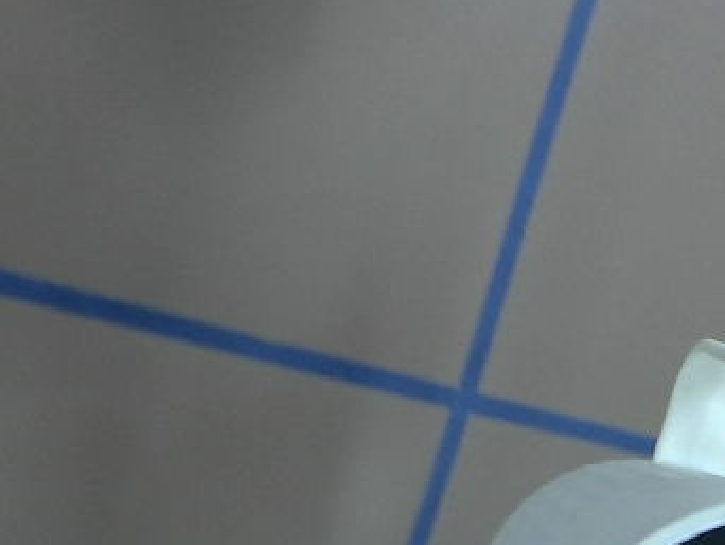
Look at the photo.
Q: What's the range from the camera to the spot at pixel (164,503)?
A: 42.0 centimetres from the camera.
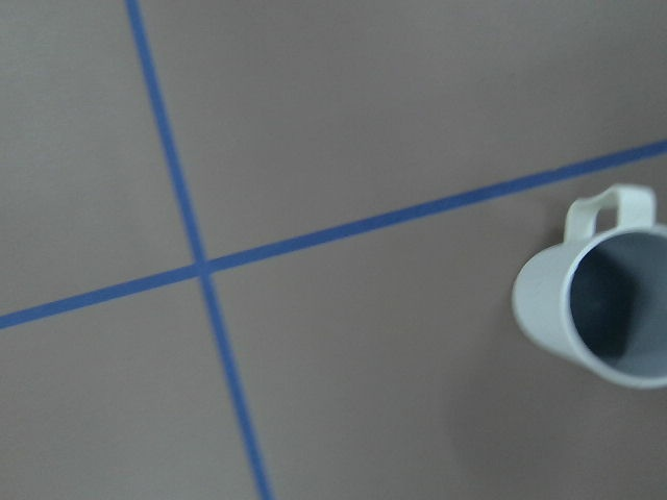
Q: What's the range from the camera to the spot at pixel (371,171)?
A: 35.7 centimetres from the camera.
